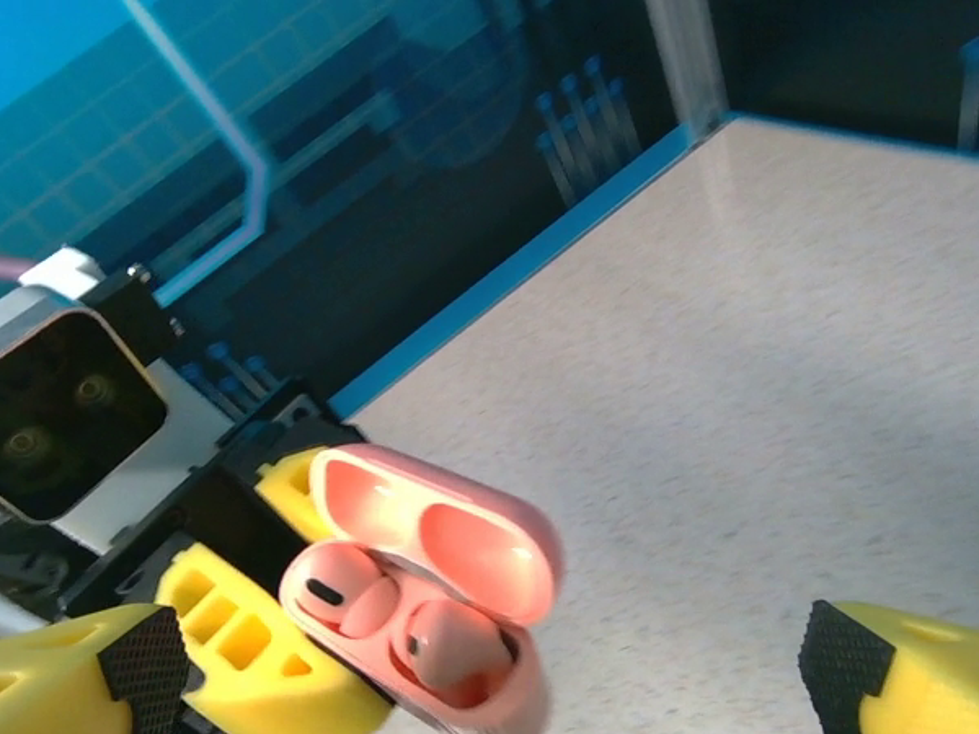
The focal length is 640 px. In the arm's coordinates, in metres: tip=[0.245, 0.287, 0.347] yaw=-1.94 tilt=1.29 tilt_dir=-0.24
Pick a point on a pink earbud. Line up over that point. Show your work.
Pink earbud: at (456, 643)
Going straight down, the gripper lands at: (548, 692)
Offset right in the picture ≈ -0.012 m
Offset up in the picture ≈ 0.006 m
Picture right, in the arm's axes = (cos(yaw), sin(yaw)) = (cos(-1.94), sin(-1.94)) = (-0.361, -0.933)
Picture up, in the arm's axes = (-sin(yaw), cos(yaw)) = (0.933, -0.361)
Move = offset right · picture right + offset up · picture up = -0.012 · (-0.361, -0.933) + 0.006 · (0.933, -0.361) = (0.010, 0.009) m
New position = tip + move = (0.245, 0.287) + (0.010, 0.009) = (0.255, 0.296) m
Length of the move = √(0.010² + 0.009²) = 0.013 m
Lined up to begin with (within 0.02 m)? 0.013 < 0.02, so yes
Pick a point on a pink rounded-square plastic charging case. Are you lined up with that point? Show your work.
Pink rounded-square plastic charging case: at (456, 539)
Going straight down, the gripper lands at: (548, 692)
Offset right in the picture ≈ -0.010 m
Offset up in the picture ≈ 0.024 m
Picture right, in the arm's axes = (cos(yaw), sin(yaw)) = (cos(-1.94), sin(-1.94)) = (-0.361, -0.933)
Picture up, in the arm's axes = (-sin(yaw), cos(yaw)) = (0.933, -0.361)
Move = offset right · picture right + offset up · picture up = -0.010 · (-0.361, -0.933) + 0.024 · (0.933, -0.361) = (0.026, 0.001) m
New position = tip + move = (0.245, 0.287) + (0.026, 0.001) = (0.271, 0.288) m
Length of the move = √(0.026² + 0.001²) = 0.026 m
Lined up (within 0.02 m)? 0.026 ≥ 0.02, so no
